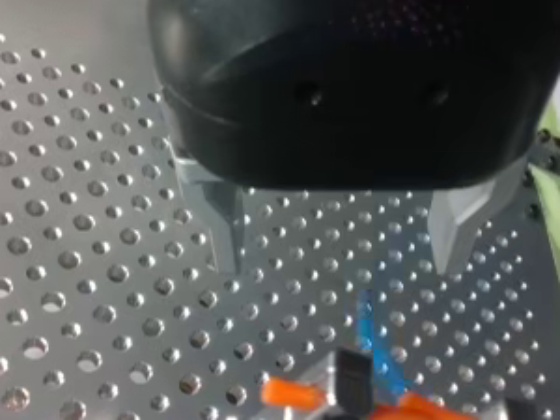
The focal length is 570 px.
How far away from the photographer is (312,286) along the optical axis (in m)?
0.281

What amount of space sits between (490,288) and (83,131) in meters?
0.240

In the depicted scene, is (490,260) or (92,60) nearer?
(92,60)

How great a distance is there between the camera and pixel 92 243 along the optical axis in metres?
0.248

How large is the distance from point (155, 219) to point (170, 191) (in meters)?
0.019

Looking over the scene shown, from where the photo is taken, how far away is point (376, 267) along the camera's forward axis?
305mm

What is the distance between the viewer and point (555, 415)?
295 millimetres

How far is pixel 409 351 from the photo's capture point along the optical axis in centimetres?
28.2

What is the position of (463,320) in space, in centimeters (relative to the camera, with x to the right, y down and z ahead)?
(10.1, 6.1, 30.8)

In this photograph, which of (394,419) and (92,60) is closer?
(394,419)

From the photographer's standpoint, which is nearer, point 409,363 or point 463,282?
point 409,363

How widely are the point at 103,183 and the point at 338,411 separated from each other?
0.734 ft

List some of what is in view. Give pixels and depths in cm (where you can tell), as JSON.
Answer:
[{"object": "blue cable", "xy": [368, 331]}, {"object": "perforated table", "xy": [36, 271], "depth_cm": 23.3}]

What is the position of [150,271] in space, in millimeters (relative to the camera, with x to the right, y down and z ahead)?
(-57, 27, 251)

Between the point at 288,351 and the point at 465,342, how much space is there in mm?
107

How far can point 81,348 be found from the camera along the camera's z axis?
0.727 feet

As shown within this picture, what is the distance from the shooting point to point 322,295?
0.919 ft

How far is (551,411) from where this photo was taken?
296 mm
